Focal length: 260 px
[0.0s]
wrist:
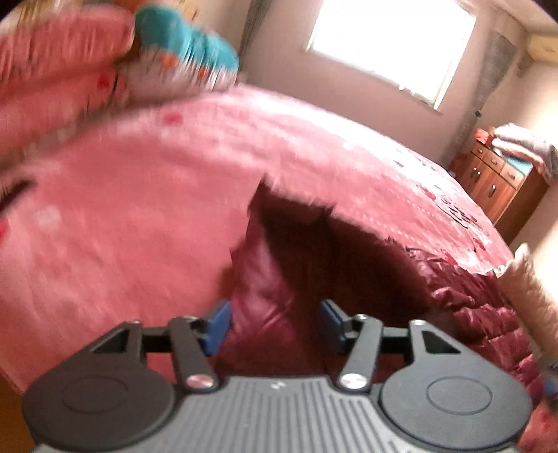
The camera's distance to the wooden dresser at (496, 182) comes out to 141.6 cm.
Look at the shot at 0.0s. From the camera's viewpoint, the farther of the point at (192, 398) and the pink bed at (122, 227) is the pink bed at (122, 227).
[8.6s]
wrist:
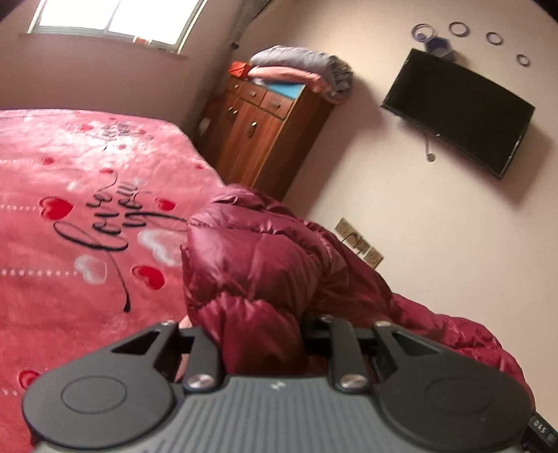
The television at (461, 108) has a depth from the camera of 80.8 cm.
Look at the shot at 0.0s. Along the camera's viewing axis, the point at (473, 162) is 174.3 cm out.
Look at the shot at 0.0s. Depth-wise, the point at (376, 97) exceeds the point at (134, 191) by 162.8 cm.
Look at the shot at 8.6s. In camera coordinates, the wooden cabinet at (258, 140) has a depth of 144.3 cm.
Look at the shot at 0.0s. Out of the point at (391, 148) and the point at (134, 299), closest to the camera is the point at (134, 299).
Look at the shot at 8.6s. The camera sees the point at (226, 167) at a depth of 167.3 cm.
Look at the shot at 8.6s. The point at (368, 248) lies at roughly 126.9 cm from the camera.
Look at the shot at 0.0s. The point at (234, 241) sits 36.5 cm from the camera.
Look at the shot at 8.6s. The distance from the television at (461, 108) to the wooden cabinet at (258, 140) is 110.0 cm.
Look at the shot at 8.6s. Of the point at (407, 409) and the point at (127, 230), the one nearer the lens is the point at (407, 409).
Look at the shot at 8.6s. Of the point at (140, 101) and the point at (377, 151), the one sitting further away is the point at (140, 101).
